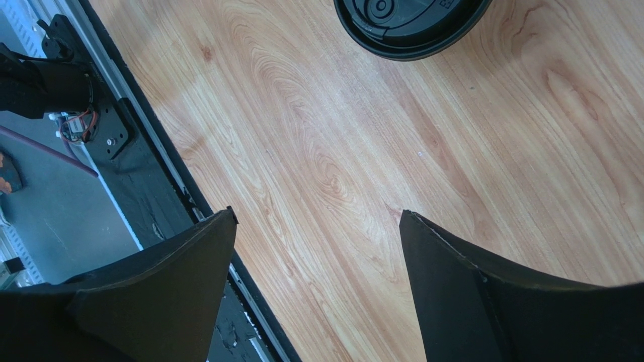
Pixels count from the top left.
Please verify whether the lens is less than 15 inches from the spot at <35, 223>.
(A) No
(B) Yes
A
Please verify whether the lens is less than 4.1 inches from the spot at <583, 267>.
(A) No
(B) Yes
A
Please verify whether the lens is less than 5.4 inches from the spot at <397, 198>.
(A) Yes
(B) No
B
